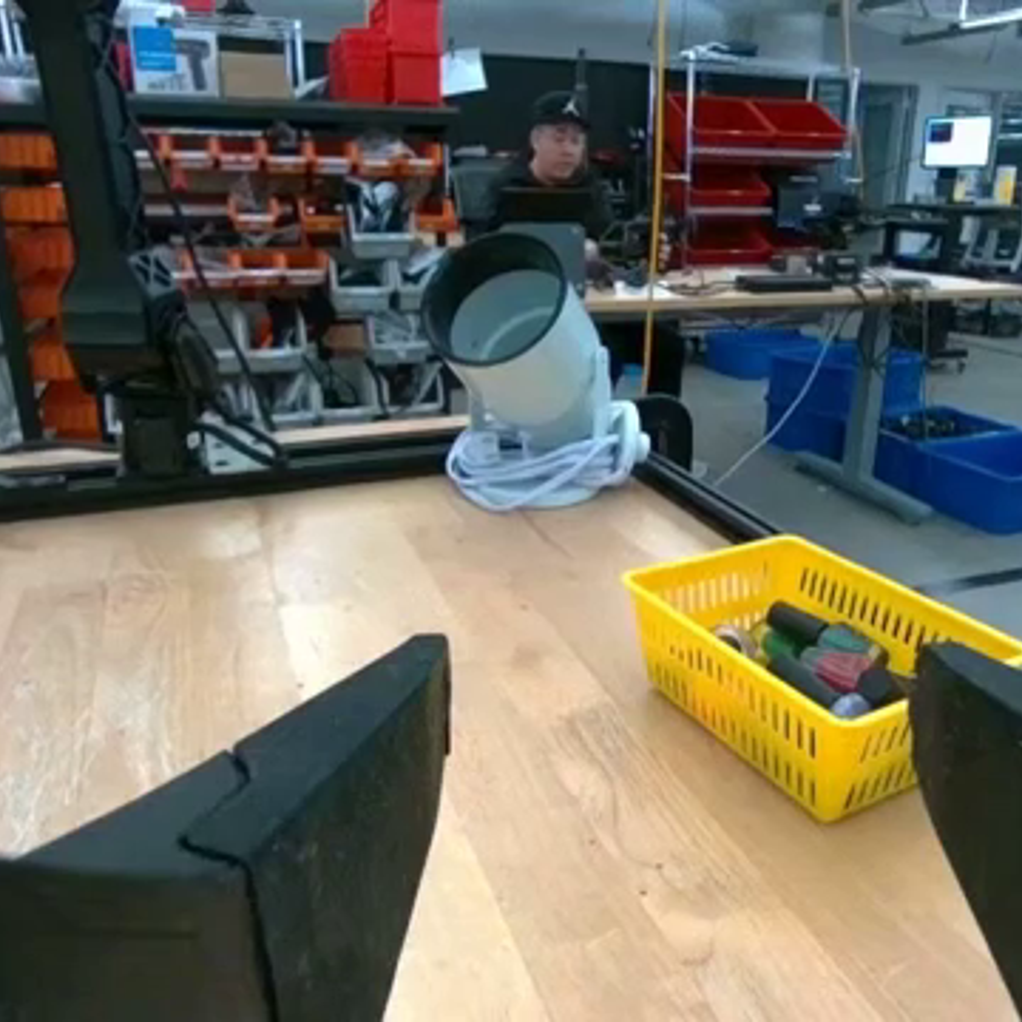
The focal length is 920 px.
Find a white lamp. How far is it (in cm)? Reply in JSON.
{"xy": [552, 444], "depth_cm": 69.9}
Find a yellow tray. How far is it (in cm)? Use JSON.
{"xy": [836, 762], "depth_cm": 34.3}
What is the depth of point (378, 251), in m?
2.156
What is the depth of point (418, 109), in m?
2.103
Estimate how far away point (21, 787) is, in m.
0.373
